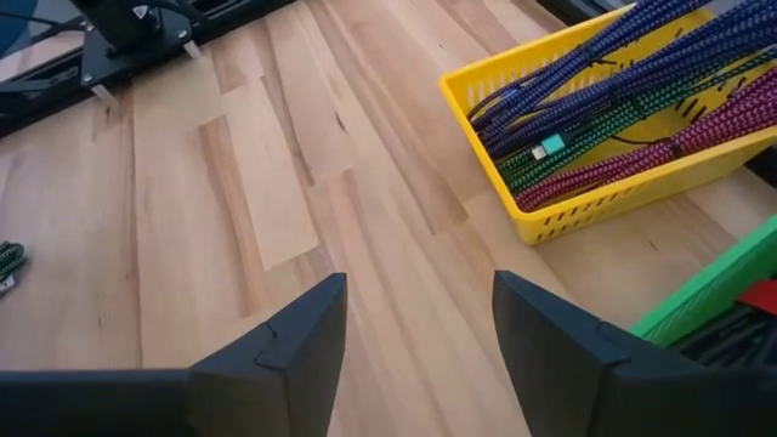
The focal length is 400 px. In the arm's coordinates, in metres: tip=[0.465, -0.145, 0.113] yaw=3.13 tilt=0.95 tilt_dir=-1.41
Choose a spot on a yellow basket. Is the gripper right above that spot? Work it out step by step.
Yellow basket: at (656, 125)
Going straight down, the gripper lands at: (457, 376)
Gap right in the image ≈ 0.139 m
Gap up in the image ≈ 0.143 m
Image right, in the arm's axes = (cos(yaw), sin(yaw)) = (cos(3.13), sin(3.13)) = (-1.000, 0.012)
Image up, in the arm's axes = (-sin(yaw), cos(yaw)) = (-0.012, -1.000)
Move = gap right × image right + gap up × image up = 0.139 × (-1.000, 0.012) + 0.143 × (-0.012, -1.000) = (-0.141, -0.141) m
Goal = tip + move = (0.465, -0.145) + (-0.141, -0.141) = (0.324, -0.286) m
Length of the move = √((-0.141)² + (-0.141)²) = 0.199 m
Lined up (within 0.02 m)? 0.199 ≥ 0.02, so no
